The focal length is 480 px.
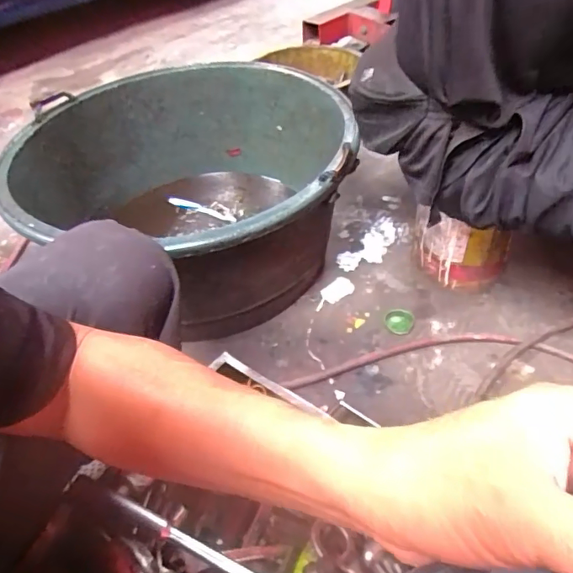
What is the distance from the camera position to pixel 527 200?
1.754ft

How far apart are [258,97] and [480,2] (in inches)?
22.32

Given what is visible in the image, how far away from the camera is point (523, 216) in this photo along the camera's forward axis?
557 millimetres

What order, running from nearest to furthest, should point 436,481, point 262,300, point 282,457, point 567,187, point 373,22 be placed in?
point 436,481 → point 282,457 → point 567,187 → point 262,300 → point 373,22

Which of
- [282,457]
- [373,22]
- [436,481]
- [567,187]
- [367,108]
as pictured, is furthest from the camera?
[373,22]

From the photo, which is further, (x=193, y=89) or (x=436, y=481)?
(x=193, y=89)

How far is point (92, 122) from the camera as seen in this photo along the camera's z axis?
3.150ft

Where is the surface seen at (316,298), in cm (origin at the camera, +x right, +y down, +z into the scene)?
(5.2, 1.9, 83.6)

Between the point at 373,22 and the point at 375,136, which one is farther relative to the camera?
the point at 373,22

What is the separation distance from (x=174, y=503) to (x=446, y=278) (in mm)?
537

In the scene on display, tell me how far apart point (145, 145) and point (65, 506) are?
0.73 meters

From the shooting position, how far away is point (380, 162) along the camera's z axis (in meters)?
1.11

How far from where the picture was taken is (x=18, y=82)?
1679 millimetres

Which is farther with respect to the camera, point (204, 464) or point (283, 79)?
point (283, 79)

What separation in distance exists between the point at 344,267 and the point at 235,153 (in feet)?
1.27

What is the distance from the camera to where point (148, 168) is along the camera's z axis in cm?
104.3

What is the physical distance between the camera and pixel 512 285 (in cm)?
84.9

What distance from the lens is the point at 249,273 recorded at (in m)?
0.70

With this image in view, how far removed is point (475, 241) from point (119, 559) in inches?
24.73

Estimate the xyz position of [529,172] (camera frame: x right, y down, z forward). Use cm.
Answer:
(26.2, -12.4, 51.5)

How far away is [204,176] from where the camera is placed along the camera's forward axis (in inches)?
43.41

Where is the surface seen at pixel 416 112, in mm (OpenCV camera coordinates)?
(157, -211, 574)

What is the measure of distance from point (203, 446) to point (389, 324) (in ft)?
1.83
